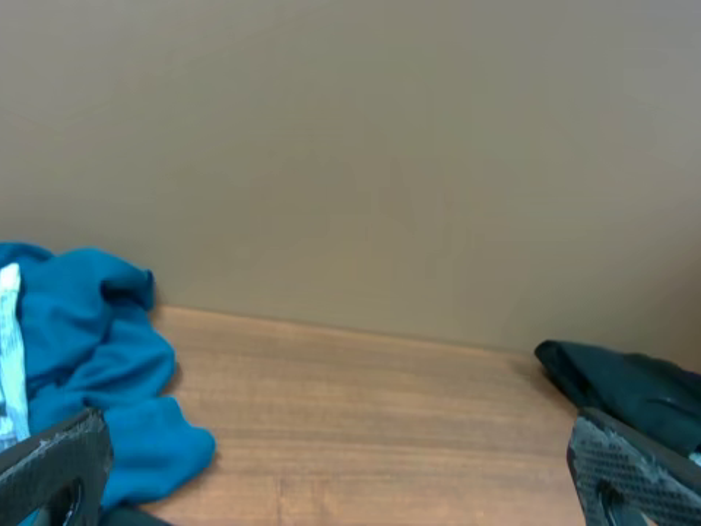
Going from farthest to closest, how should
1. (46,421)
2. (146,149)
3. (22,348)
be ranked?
(146,149)
(22,348)
(46,421)

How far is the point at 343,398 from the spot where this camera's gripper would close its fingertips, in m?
0.46

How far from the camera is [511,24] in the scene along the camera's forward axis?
21.24 inches

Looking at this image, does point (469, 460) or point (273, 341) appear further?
point (273, 341)

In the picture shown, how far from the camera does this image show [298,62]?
1.708 feet

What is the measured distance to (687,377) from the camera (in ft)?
2.37

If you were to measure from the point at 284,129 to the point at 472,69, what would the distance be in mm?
232

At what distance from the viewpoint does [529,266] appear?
69.7 centimetres

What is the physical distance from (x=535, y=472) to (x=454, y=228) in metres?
0.31

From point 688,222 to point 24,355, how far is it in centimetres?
86.4

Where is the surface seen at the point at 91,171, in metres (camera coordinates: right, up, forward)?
(-0.295, 0.104, 0.533)

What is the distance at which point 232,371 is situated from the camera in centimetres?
52.6

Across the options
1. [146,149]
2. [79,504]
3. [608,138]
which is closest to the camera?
[79,504]

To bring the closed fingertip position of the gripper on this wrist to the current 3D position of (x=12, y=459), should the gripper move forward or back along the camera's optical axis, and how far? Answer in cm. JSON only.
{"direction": "back", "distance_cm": 2.6}

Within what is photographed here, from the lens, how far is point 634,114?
0.62m

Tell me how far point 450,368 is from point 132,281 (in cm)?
42.7

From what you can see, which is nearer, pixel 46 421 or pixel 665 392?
pixel 46 421

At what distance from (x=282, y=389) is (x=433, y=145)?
34.2cm

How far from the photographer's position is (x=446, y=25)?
0.53 m

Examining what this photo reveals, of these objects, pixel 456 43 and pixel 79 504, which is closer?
pixel 79 504

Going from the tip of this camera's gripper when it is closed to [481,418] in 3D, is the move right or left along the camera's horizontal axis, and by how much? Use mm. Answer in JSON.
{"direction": "right", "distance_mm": 158}

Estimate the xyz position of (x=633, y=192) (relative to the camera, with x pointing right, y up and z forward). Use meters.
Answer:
(0.399, 0.100, 0.670)

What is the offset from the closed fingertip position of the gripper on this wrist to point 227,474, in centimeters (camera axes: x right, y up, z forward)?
(-10.1, -14.2, 29.7)

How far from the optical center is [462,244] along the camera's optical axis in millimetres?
660

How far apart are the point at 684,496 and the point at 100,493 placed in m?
0.10

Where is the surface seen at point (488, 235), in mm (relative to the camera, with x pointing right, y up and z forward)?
(192, 38, 662)

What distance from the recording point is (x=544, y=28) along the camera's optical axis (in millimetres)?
548
